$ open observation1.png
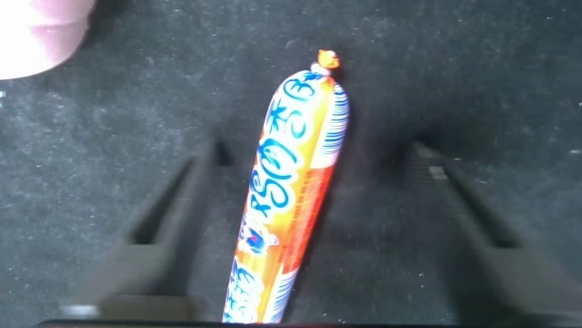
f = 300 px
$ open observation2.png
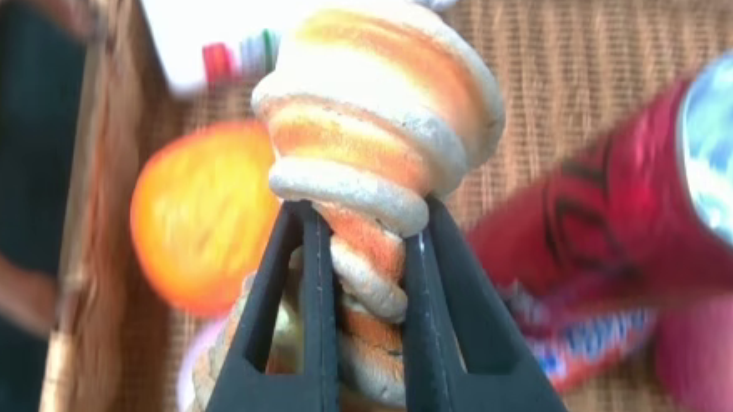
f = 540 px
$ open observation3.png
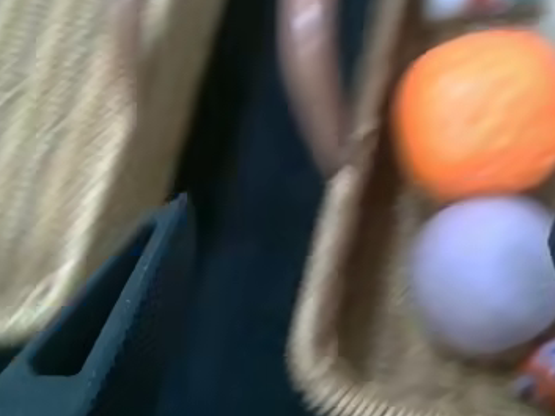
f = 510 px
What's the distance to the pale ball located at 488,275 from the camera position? 18.9 centimeters
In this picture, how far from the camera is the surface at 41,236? 26.0 centimeters
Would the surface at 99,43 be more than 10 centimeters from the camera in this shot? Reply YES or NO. YES
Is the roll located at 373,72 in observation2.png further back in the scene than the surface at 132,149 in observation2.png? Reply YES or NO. NO
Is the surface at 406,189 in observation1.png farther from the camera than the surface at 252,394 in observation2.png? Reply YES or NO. YES
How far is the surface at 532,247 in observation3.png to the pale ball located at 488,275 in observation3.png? 2.2 centimeters
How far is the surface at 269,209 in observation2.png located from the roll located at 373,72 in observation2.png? 9.2 centimeters
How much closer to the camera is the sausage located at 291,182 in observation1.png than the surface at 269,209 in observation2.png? 8.6 centimeters
